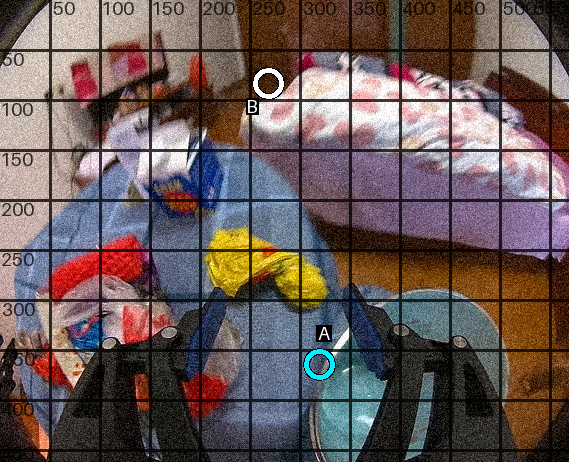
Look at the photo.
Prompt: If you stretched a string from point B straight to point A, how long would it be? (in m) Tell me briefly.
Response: Estimated: 3.802 metres.

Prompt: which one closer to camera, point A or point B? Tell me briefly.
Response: Pretty sure it's point A.

